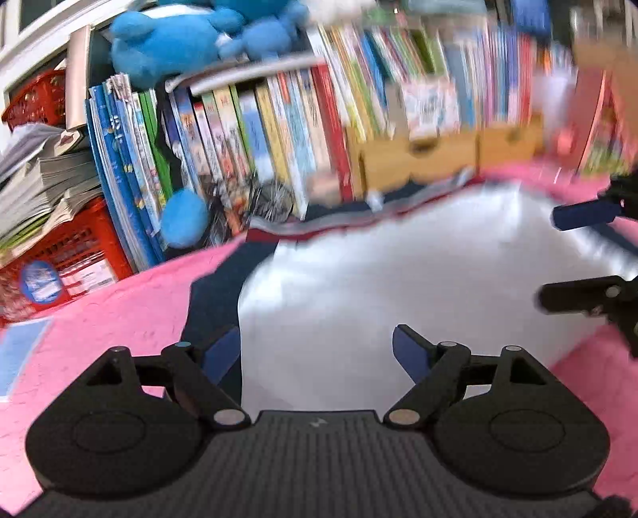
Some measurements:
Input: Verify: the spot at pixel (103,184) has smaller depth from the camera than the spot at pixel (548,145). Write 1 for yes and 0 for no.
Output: 1
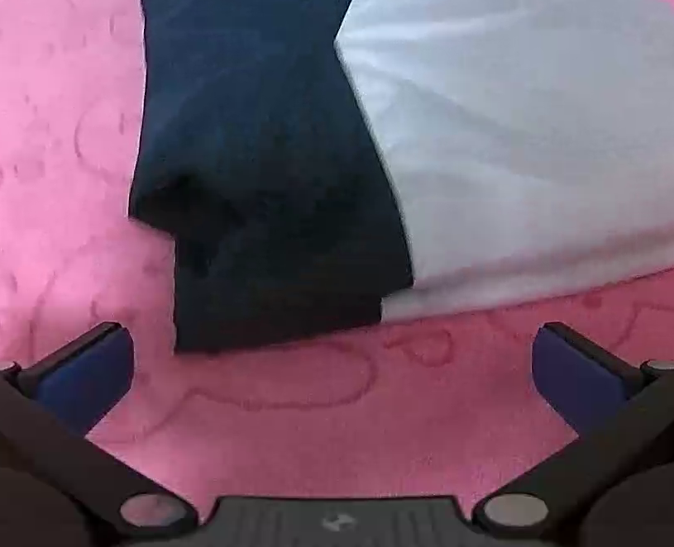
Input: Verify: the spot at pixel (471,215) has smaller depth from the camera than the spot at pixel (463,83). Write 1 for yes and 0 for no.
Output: 1
